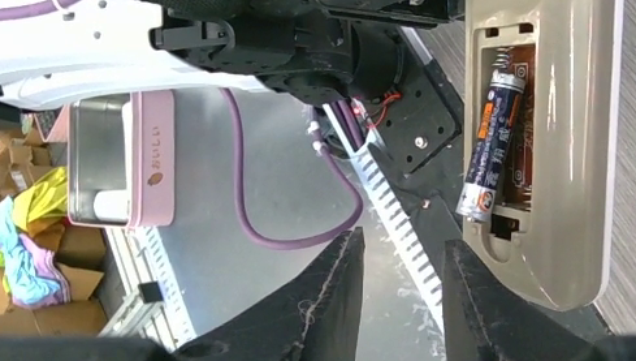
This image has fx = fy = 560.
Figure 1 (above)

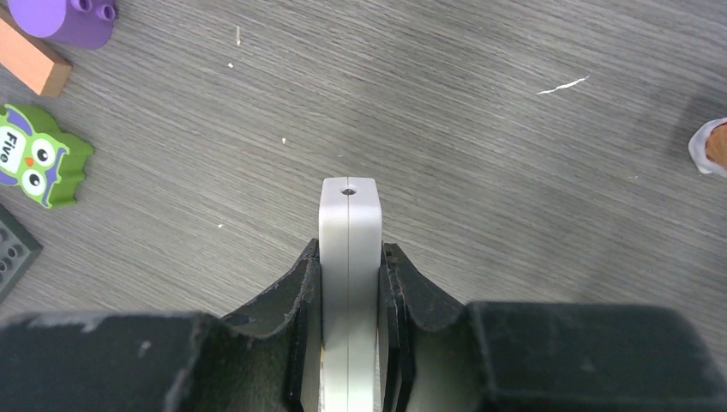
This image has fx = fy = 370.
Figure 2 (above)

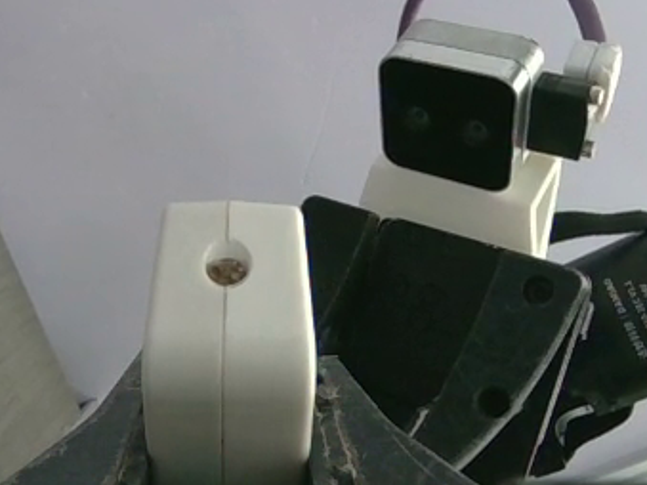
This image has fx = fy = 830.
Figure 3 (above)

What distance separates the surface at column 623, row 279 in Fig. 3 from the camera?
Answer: 29.7 cm
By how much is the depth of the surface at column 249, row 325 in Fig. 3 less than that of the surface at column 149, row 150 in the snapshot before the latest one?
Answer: 15.1 cm
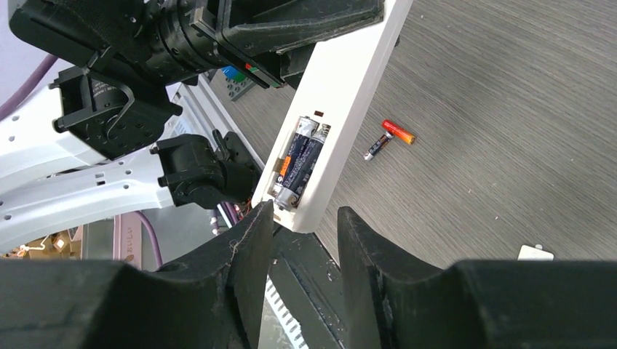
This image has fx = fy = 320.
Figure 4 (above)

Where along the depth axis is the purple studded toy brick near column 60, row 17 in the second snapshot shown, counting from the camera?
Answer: 20.5 cm
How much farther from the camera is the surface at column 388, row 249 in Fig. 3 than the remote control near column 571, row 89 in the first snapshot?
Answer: 11.3 cm
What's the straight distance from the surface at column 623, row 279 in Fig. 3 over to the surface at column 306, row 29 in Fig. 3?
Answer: 61.6 cm
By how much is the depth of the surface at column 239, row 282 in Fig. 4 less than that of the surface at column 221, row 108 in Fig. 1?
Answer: 62.4 cm
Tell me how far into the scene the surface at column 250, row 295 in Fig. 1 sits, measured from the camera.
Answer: 65.9 cm
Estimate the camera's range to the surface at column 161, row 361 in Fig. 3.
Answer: 9.1 cm
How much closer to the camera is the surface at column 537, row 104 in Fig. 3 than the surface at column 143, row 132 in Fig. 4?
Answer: 3.6 cm
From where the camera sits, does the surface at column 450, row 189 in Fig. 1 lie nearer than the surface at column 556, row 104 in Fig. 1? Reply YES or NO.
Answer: NO
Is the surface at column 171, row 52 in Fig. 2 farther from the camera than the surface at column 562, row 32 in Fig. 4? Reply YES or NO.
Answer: NO
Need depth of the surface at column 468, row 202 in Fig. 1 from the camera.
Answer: 16.0 cm
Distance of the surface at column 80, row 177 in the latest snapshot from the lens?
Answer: 34.5 cm
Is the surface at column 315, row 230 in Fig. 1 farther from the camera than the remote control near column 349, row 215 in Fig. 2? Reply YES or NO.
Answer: YES
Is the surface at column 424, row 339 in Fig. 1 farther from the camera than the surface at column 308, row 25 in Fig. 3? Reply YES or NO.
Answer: NO
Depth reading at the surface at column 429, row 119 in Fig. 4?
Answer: 34.7 cm
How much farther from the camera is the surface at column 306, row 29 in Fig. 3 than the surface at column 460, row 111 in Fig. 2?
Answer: 64.8 cm
